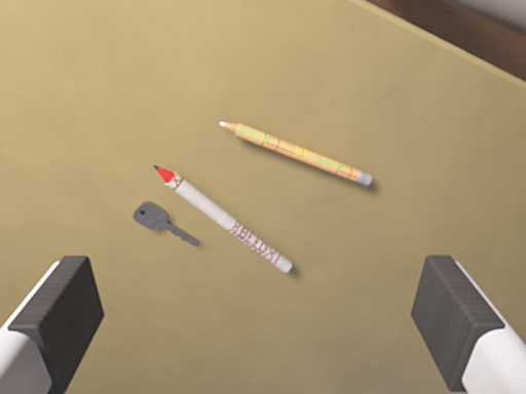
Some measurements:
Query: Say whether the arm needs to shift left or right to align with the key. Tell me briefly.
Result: Confirmed: left.
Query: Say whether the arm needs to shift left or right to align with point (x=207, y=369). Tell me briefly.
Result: Confirmed: left.
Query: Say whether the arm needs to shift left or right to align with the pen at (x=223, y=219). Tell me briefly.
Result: Confirmed: left.
